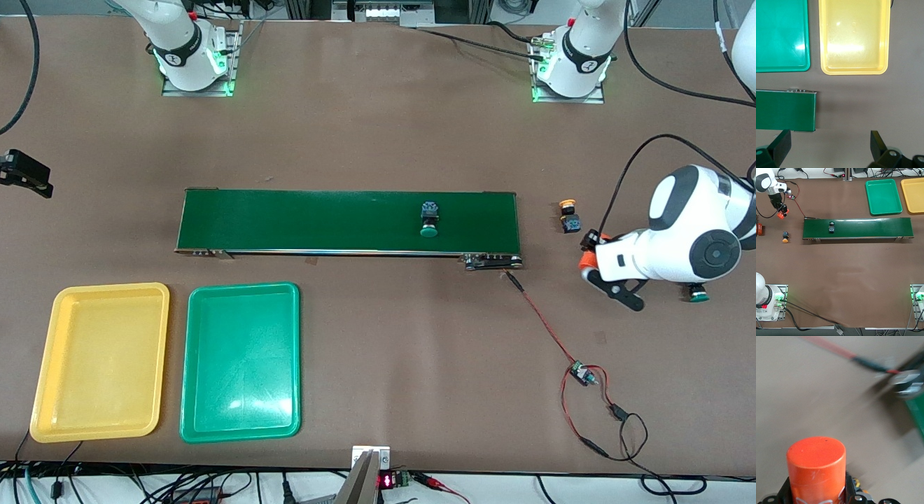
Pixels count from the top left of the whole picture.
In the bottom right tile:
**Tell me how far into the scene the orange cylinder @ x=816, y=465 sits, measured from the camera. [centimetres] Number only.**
11.1

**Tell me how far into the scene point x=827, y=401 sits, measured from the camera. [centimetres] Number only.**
24.9

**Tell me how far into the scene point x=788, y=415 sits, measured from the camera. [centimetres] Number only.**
24.0

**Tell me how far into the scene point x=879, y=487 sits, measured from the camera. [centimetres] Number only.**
33.7

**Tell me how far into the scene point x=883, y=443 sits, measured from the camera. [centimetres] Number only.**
30.2

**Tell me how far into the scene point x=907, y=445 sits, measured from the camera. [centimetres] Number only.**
31.8

